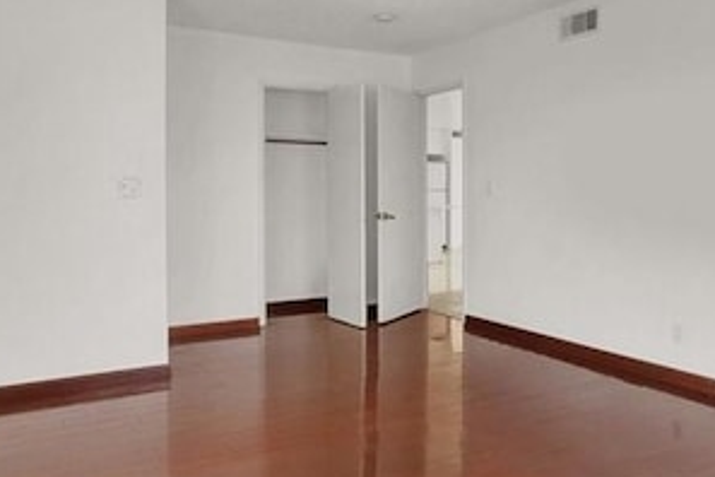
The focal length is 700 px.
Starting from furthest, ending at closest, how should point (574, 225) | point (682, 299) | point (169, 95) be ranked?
point (169, 95) → point (574, 225) → point (682, 299)

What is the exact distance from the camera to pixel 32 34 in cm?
424

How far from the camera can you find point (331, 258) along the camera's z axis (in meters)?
6.57

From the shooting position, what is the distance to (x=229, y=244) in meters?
6.03

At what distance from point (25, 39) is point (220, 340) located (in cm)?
265

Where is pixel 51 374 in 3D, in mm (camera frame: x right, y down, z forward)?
(-1690, 738, 4440)

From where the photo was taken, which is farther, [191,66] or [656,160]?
[191,66]

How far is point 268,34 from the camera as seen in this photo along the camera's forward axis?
5.99 meters

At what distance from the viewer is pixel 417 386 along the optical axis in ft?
14.3

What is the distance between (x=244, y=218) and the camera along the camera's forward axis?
6065mm

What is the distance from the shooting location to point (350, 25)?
18.2 ft

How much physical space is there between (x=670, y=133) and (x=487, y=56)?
6.63 ft

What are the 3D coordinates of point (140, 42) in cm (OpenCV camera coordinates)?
(-130, -123, 445)

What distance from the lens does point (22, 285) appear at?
14.3 feet

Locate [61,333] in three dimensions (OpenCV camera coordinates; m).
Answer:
(-1.66, 0.51, 4.46)

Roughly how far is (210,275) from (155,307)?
1317 mm

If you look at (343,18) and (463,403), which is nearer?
(463,403)

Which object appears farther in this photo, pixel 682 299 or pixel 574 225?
pixel 574 225

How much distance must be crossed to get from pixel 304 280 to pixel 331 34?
7.83 feet

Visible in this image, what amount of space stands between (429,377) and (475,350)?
0.79 meters

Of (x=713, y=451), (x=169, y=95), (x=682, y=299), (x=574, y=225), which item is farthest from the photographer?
(x=169, y=95)

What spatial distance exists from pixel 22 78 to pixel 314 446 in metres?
2.65

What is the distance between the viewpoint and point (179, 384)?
4648 millimetres
